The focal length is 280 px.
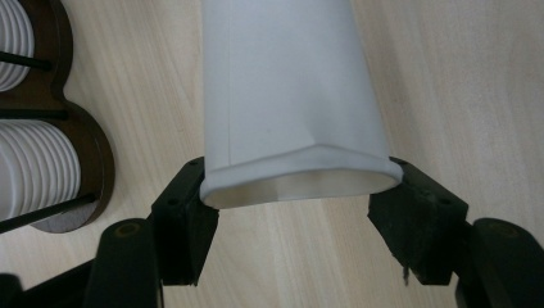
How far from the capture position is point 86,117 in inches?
8.20

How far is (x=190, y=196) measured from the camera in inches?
2.81

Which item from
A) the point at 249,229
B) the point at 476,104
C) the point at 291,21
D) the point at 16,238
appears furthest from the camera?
the point at 16,238

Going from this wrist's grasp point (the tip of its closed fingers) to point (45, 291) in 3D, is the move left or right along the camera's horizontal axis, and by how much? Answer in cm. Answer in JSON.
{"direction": "left", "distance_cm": 5.7}

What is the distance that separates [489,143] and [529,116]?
2.4cm

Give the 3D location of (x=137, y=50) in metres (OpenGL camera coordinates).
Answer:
(-0.097, 0.075, -0.199)

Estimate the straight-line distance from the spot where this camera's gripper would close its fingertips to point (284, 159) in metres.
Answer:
0.059

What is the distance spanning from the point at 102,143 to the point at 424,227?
0.217 m

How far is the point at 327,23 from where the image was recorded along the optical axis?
6.3 cm

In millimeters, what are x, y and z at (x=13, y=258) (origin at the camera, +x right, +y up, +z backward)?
(-232, -93, -248)

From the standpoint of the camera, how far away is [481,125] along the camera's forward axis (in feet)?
0.526

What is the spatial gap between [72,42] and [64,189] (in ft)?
0.360

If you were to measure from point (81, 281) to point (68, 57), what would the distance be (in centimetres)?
21.0

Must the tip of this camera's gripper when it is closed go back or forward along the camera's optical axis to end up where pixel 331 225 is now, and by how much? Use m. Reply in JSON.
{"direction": "forward", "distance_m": 0.071}

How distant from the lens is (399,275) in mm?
179

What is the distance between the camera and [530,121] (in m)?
0.155

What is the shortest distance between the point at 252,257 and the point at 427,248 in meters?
0.150

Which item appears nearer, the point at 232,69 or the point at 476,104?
the point at 232,69

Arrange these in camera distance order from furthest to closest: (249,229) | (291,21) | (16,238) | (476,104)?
(16,238), (249,229), (476,104), (291,21)

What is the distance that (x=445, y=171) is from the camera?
0.548 feet

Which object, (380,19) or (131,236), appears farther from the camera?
(380,19)

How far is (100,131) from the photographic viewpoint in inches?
8.30

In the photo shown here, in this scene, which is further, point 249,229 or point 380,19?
point 249,229

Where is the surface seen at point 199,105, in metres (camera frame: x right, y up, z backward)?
(-0.051, 0.034, -0.194)

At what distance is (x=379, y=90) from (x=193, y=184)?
0.136 metres

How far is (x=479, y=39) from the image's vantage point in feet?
0.511

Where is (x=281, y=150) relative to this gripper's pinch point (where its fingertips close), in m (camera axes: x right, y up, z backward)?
(-0.008, 0.008, 0.058)
